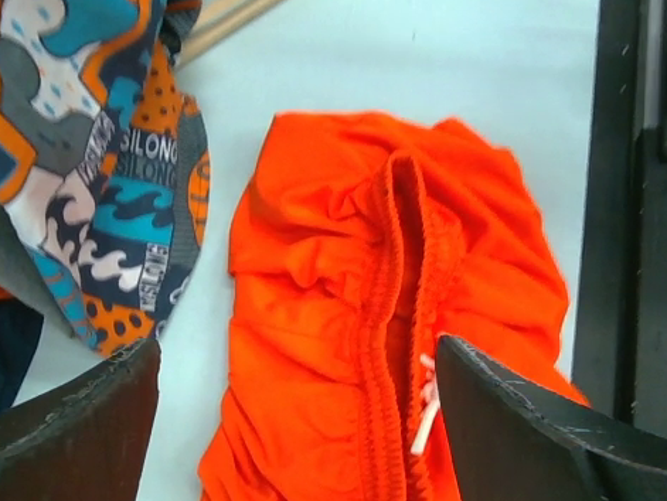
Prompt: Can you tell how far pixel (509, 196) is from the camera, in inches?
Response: Close to 17.5 in.

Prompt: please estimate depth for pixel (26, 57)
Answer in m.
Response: Its depth is about 0.283 m.

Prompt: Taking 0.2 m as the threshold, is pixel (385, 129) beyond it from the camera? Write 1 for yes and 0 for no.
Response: 1

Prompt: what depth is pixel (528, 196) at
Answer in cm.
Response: It's roughly 44.7 cm from the lens.

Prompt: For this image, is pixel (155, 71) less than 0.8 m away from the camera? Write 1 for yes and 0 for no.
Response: 1

